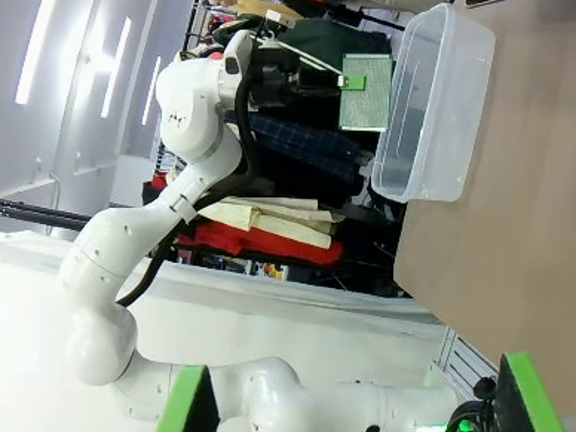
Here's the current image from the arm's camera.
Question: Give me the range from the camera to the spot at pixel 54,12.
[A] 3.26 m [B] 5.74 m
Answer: [A] 3.26 m

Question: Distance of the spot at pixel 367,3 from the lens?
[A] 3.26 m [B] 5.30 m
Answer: [A] 3.26 m

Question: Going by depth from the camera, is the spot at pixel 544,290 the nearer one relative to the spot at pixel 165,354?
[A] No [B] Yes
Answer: [B] Yes

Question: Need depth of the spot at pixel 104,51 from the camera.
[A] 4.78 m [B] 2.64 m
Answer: [A] 4.78 m

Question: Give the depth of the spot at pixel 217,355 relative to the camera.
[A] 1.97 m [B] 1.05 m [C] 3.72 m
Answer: [A] 1.97 m

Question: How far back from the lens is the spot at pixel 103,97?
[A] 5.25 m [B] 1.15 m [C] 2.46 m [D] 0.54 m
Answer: [A] 5.25 m

